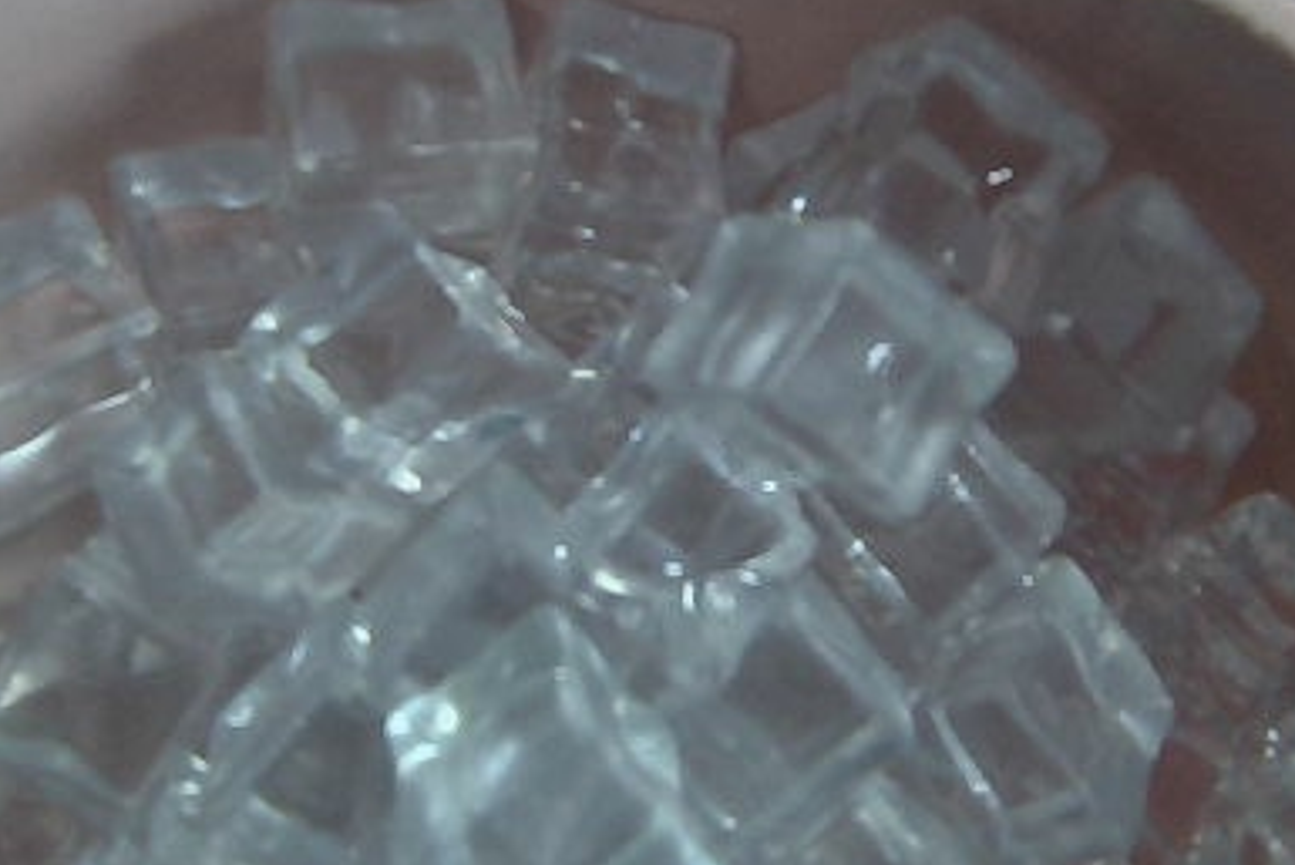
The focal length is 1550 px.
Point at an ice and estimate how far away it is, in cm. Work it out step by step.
Position in the image: (812, 321)
Edges: (701, 269), (963, 433)
Apparent size = √((963 - 701)² + (433 - 269)²) = 309 px
Real size ≈ 2.9 cm
Depth = focal length × real size / apparent size = 1550 × 2.9 / 309 = 14.5 cm
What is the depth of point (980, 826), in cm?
16.3
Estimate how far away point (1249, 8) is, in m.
0.108
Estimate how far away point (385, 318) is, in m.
0.159
